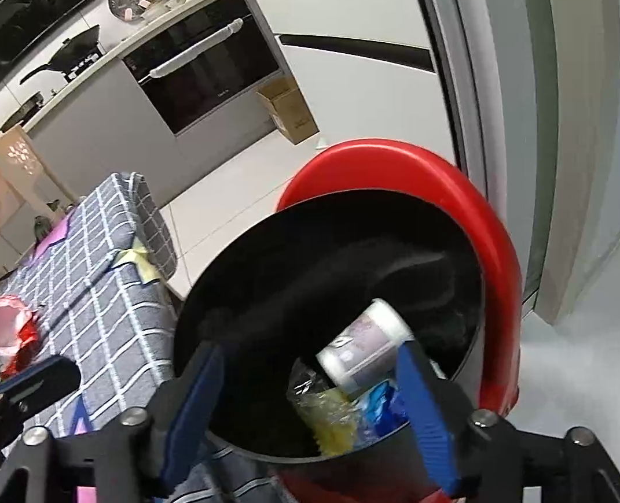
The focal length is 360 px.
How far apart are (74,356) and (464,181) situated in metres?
0.409

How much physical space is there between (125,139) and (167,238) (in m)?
0.941

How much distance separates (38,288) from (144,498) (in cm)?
57.1

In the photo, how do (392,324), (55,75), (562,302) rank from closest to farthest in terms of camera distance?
(392,324), (562,302), (55,75)

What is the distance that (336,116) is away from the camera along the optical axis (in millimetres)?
1046

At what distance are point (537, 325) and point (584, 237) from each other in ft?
0.935

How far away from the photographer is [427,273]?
10.44 inches

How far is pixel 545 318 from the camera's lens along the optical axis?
2.091 ft

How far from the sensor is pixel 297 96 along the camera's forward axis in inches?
54.98

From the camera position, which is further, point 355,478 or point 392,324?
point 392,324

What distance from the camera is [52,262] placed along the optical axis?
48.4 centimetres

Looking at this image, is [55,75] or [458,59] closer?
[458,59]

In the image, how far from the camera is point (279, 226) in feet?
0.993

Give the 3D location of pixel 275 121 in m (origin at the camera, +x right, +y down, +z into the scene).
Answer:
(-0.162, -0.613, 1.591)

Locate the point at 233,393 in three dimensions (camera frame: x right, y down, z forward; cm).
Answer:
(-6.1, 11.3, 26.4)

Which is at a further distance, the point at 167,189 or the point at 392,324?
the point at 167,189

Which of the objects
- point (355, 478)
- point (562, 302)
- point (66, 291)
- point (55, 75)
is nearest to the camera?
point (355, 478)

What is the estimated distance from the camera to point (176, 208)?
155.9 cm

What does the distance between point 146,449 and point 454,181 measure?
277mm

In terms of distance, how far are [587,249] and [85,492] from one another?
74.2 cm

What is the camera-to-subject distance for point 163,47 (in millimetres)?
1255

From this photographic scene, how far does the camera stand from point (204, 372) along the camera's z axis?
9.5cm

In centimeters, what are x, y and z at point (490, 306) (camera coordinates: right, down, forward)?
(15.6, 4.7, 27.7)
